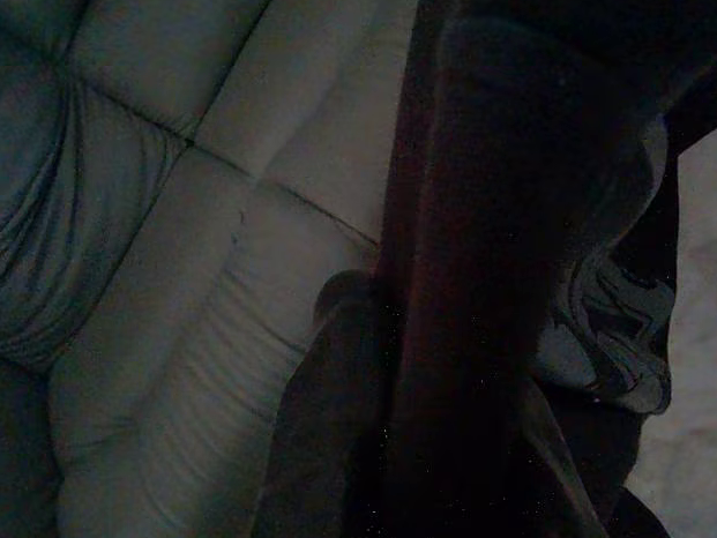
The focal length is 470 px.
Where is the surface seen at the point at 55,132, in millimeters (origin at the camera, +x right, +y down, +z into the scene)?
(-484, -219, 742)

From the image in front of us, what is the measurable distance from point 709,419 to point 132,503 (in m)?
0.75

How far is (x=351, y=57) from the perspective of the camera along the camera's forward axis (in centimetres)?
63.0

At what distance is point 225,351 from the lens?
1.800 ft

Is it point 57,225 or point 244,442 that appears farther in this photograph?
point 57,225

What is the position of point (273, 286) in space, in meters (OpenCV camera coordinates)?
(-0.099, 0.021, 0.539)

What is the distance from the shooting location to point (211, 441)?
52.7 centimetres

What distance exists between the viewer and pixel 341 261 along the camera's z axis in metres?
0.52

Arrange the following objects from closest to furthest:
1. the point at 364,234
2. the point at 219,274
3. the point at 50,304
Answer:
the point at 364,234 < the point at 219,274 < the point at 50,304

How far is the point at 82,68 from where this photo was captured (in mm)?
778

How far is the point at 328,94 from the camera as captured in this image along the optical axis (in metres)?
0.63

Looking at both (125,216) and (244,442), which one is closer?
(244,442)

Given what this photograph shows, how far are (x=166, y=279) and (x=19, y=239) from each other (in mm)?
255

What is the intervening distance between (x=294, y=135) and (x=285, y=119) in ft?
0.13

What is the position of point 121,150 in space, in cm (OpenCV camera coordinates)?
(-39.9, -20.0, 78.3)

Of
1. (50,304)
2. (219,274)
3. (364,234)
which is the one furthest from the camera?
(50,304)

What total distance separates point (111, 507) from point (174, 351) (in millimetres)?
196

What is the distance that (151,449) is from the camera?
565mm

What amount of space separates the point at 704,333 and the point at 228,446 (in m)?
0.67

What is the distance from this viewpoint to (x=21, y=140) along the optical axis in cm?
71.1

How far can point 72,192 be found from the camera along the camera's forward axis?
74.8 cm

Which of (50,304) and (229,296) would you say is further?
(50,304)

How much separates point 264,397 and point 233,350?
2.62 inches
